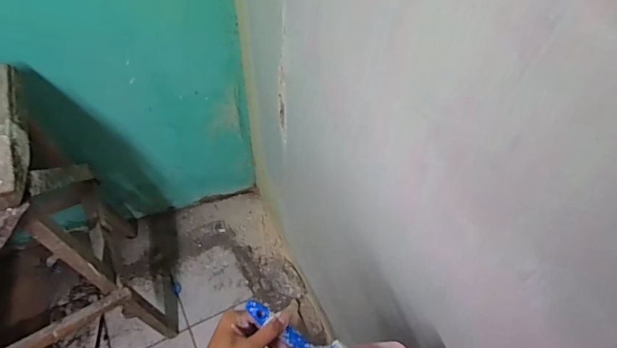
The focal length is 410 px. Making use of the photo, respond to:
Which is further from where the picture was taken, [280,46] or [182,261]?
[182,261]

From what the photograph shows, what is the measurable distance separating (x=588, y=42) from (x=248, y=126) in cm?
136.6

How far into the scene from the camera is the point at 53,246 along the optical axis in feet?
3.355

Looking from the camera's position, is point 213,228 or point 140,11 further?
point 213,228

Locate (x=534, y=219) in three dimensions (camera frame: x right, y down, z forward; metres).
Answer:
(0.235, 0.047, 0.406)

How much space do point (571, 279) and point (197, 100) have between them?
4.121ft

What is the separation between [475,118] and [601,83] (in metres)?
0.148

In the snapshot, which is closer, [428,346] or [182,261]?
[428,346]

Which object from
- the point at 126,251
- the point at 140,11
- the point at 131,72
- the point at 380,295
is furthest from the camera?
the point at 126,251

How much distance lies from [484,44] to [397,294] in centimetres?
57.5

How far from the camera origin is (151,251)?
177.2 cm

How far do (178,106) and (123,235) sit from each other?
678 mm

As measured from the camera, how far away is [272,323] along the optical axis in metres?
0.511

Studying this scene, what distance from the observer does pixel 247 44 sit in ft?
4.119

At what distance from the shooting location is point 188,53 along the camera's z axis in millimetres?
1275

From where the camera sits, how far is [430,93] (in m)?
0.503

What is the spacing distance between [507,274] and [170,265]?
1.533 metres

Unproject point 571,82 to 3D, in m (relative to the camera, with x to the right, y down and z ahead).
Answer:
(0.219, -0.076, 0.323)

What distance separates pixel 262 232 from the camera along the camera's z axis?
1.849 meters

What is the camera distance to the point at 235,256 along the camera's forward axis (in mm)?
1795

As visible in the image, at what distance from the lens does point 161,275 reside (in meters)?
1.718

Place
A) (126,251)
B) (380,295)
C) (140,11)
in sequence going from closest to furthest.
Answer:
(380,295)
(140,11)
(126,251)

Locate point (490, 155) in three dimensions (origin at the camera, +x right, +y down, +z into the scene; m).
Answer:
(0.201, -0.021, 0.436)
